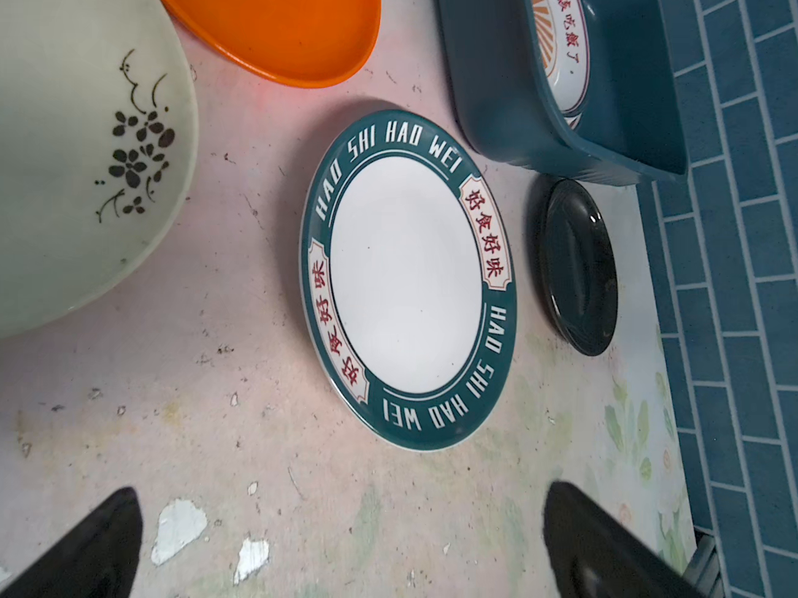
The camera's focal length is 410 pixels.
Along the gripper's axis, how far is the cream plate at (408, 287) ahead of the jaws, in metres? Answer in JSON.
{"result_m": 0.153}

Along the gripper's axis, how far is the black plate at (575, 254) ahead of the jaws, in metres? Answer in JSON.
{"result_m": 0.291}

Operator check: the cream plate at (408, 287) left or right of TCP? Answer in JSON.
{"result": "right"}

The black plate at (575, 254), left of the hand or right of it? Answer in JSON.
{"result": "right"}

